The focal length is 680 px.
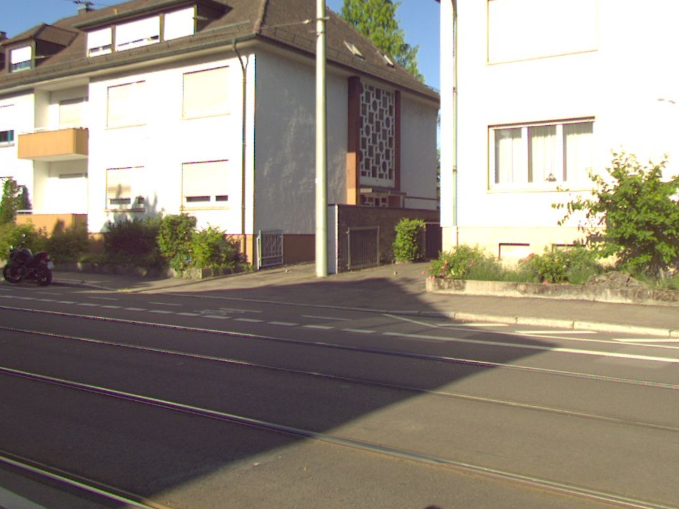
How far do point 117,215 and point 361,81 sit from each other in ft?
33.1

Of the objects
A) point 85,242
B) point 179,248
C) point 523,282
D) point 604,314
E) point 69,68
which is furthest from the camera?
point 69,68

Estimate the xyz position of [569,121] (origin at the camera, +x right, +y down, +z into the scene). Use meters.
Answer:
(5.31, -2.96, 15.30)

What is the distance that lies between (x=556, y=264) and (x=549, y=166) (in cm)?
264

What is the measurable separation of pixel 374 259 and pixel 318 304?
6.28 metres

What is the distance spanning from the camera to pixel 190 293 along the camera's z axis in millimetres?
17577

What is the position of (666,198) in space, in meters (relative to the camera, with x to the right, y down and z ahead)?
(6.32, -1.05, 12.90)

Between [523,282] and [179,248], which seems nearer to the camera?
[523,282]

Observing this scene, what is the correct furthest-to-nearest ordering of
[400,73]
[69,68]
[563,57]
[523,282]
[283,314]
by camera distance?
[400,73] > [69,68] > [563,57] > [523,282] > [283,314]

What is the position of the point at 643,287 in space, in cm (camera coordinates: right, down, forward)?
(606, 64, 1346)

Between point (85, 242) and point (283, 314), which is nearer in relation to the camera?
point (283, 314)

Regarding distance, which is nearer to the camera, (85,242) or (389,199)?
(85,242)

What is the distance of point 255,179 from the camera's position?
20.9 meters

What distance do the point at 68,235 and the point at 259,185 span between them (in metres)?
8.51

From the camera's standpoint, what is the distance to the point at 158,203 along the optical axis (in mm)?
23295

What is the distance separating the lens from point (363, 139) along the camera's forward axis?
25.5 metres

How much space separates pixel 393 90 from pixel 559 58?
1207 centimetres

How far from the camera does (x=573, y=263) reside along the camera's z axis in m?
15.0

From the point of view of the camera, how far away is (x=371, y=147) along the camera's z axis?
85.1ft

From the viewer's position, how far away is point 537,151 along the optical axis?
16.3 m

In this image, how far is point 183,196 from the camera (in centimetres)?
2271

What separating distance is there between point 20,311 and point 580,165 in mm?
12267

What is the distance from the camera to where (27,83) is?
27245mm
